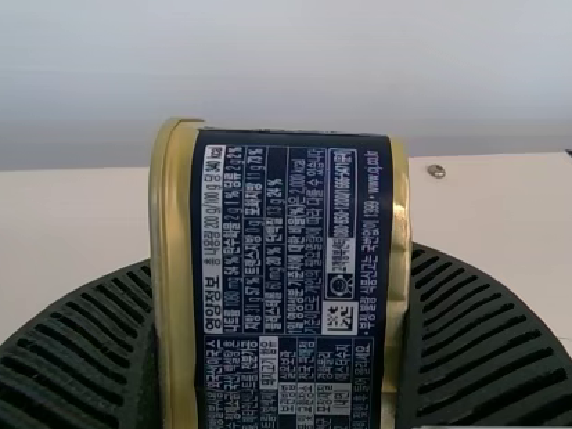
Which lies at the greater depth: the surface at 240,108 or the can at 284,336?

The surface at 240,108.

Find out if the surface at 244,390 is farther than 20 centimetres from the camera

Nope.

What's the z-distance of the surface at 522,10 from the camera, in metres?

0.420 metres.

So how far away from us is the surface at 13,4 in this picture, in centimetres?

29.8 centimetres.

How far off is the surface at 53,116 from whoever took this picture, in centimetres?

34.6 centimetres.

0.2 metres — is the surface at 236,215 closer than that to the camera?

Yep.

